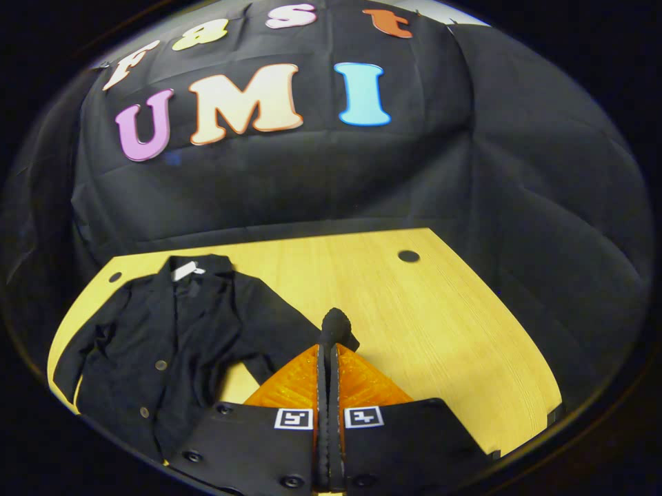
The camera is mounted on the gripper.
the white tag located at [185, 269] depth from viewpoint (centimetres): 42.8
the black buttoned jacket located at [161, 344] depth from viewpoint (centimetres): 21.9
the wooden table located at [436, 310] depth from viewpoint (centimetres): 33.6
